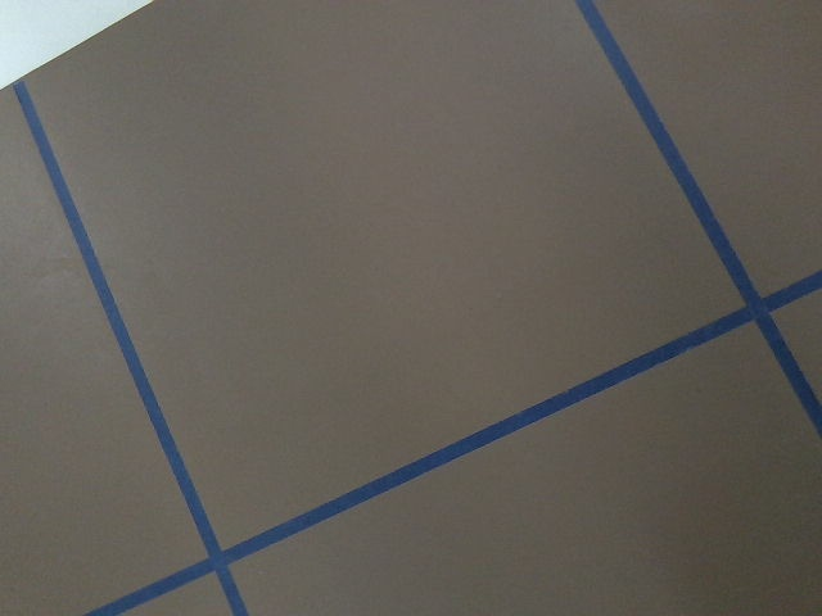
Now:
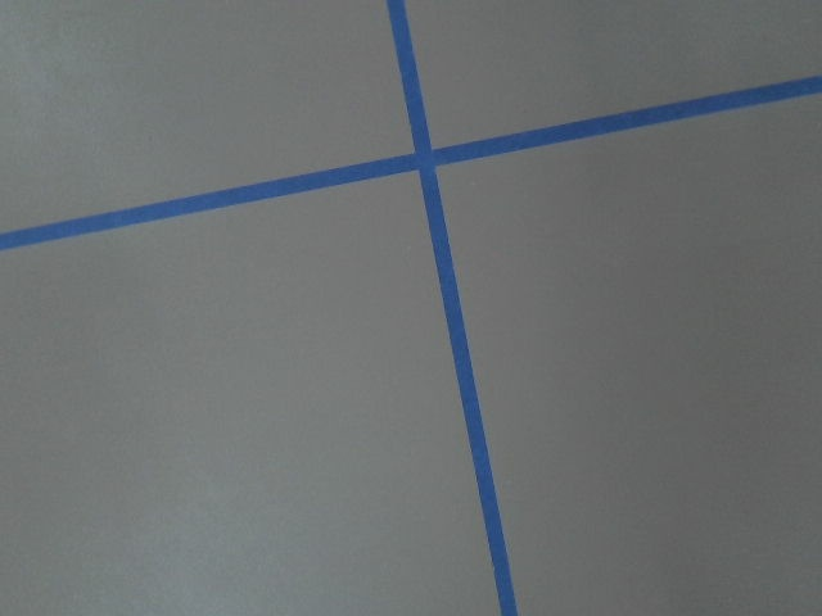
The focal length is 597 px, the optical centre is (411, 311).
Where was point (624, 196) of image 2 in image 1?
[386, 555]
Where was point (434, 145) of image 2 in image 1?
[224, 547]
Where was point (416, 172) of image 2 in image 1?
[214, 573]
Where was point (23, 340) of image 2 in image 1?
out of view
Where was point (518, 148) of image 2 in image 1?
[289, 534]
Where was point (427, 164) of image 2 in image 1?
[221, 564]
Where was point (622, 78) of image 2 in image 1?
[356, 457]
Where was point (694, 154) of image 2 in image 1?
[432, 505]
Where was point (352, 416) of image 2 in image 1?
out of view
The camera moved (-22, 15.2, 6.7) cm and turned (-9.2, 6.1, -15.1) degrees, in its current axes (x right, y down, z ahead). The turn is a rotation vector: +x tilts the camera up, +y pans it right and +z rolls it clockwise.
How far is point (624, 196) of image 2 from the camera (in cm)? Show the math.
Same point in image 1: (386, 555)
Lens distortion: small
Without the rotation = (386, 555) rotated by (9.2, -6.1, 15.1) degrees = (277, 431)
Disparity in x = 277 - 624 = -347 px
Pixels from centre = 277 - 411 = -134 px
Depth = (focal length * move right - pixels from centre * move ahead) / disparity = (597 * (-22) - (-134) * 6.7) / (-347) = (-13134 - (-897.8)) / (-347) = -12236.2 / (-347) = 35.3 cm
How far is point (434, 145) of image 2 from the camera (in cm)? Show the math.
Same point in image 1: (224, 547)
Lens distortion: small
Without the rotation = (224, 547) rotated by (9.2, -6.1, 15.1) degrees = (118, 387)
Disparity in x = 118 - 434 = -316 px
Pixels from centre = 118 - 411 = -293 px
Depth = (focal length * move right - pixels from centre * move ahead) / disparity = (597 * (-22) - (-293) * 6.7) / (-316) = (-13134 - (-1963.1)) / (-316) = -11170.9 / (-316) = 35.4 cm
